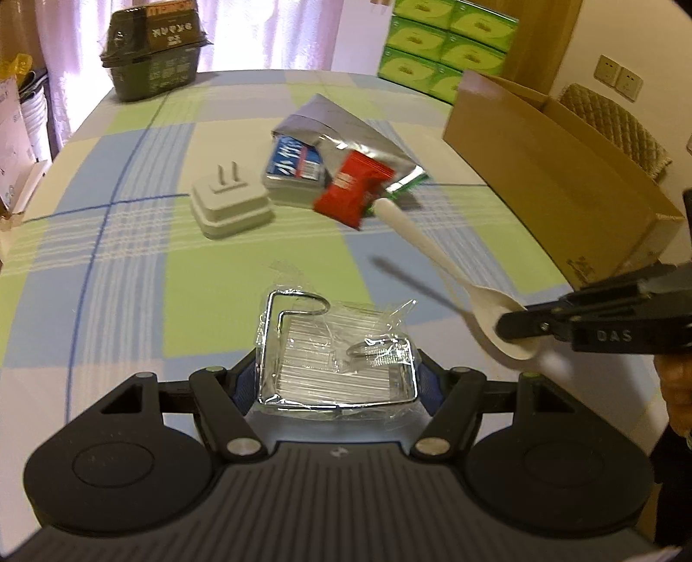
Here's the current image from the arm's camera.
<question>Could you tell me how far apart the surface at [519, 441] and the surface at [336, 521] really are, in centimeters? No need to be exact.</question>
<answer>Straight line: 4 centimeters.</answer>
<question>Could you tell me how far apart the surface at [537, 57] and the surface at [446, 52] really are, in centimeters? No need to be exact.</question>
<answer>Straight line: 48 centimeters.</answer>
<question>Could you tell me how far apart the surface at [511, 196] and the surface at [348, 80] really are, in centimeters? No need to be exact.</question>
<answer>Straight line: 44 centimeters.</answer>
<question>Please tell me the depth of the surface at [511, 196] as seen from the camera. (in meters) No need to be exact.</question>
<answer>0.36 meters.</answer>
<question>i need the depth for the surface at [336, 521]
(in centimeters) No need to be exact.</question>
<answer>The camera is 4 centimeters from the surface at [336, 521].</answer>
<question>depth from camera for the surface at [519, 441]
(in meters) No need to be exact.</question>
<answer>Roughly 0.06 meters from the viewpoint.</answer>
